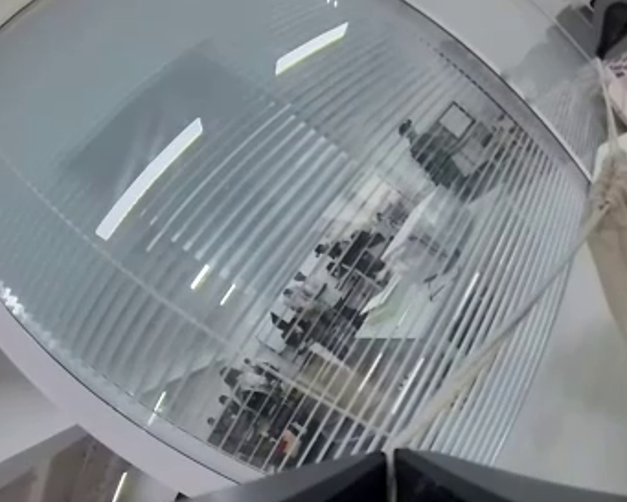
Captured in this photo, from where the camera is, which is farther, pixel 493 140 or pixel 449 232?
pixel 493 140

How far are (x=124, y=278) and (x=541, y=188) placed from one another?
2.393 feet

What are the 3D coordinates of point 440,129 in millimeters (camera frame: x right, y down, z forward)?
(214, -227, 463)

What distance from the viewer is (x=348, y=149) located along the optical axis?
0.41 metres

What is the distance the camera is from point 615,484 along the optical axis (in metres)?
0.11

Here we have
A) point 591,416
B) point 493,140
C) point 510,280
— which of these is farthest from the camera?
point 493,140

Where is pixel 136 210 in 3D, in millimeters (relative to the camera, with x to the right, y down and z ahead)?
(-207, -54, 322)

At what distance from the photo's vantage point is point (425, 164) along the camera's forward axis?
43.2 centimetres

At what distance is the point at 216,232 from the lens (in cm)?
33.3

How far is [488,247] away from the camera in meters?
0.41

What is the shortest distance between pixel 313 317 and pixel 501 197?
0.41 metres

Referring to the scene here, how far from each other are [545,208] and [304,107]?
49.8cm

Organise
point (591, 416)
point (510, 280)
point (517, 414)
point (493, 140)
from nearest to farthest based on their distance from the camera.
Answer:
point (591, 416)
point (517, 414)
point (510, 280)
point (493, 140)

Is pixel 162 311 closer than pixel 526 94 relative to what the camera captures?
Yes

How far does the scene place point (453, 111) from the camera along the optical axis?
485 mm

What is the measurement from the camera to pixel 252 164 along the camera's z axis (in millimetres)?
369

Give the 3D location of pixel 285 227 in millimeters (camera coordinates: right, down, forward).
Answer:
(-34, -29, 353)

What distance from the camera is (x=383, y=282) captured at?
0.36 m

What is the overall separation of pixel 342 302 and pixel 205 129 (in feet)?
0.95

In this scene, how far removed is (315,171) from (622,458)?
20.68 inches

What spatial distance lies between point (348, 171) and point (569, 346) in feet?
1.40

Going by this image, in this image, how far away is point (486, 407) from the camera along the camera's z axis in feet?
0.99
